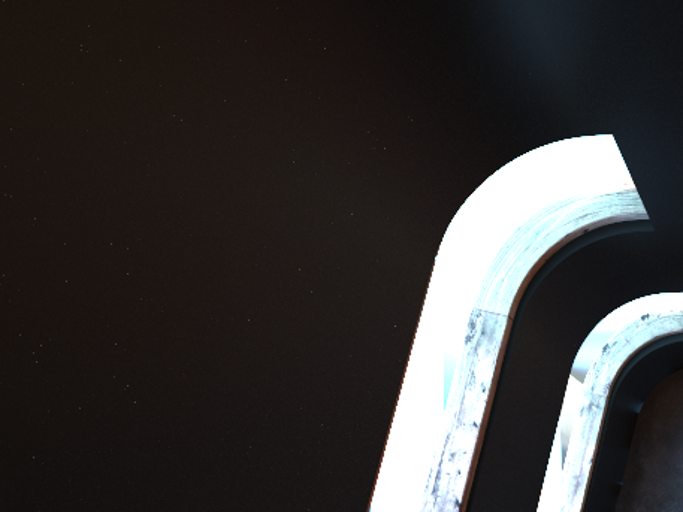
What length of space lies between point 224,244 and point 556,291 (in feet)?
11.4

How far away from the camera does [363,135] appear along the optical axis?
3721mm

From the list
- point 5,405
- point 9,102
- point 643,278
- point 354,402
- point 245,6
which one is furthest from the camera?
point 643,278

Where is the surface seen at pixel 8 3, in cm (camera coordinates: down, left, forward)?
(-42, 55, 223)

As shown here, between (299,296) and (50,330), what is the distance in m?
1.14

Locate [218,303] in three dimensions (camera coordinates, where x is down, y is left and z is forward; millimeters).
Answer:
(111, 289, 3180)

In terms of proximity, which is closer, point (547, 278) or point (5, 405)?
point (5, 405)

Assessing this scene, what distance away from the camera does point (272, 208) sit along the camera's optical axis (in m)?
3.34

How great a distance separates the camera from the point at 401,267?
4.34m

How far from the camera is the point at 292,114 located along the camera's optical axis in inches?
130

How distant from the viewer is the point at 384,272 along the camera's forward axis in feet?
13.8

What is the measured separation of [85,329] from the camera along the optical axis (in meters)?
2.67

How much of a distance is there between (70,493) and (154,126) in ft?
2.51

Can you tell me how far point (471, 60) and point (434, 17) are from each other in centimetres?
35

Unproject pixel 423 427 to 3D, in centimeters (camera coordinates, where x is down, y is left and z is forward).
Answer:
(122, -59, 944)

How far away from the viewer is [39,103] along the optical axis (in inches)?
93.2

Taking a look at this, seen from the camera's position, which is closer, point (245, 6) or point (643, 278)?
point (245, 6)

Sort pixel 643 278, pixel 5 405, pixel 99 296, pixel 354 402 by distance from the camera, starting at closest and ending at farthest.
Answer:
pixel 5 405 < pixel 99 296 < pixel 354 402 < pixel 643 278

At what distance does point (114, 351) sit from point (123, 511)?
406 millimetres

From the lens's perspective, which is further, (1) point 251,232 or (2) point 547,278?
(2) point 547,278

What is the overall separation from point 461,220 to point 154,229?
5.24 m

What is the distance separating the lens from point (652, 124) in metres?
4.41

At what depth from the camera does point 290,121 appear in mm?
3314
